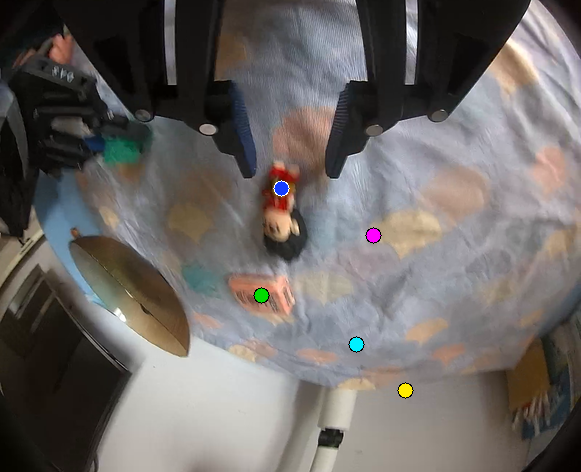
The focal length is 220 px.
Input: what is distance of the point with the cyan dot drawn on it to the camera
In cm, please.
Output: 22.1
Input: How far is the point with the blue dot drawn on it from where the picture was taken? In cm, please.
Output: 13.6
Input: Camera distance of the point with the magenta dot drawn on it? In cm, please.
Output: 15.3
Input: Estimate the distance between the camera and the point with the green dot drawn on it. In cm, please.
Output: 20.1
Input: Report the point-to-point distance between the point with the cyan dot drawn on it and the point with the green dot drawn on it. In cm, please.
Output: 12.4
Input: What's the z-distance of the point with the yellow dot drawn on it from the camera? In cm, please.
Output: 27.4
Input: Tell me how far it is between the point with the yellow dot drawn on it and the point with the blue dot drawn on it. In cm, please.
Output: 39.0
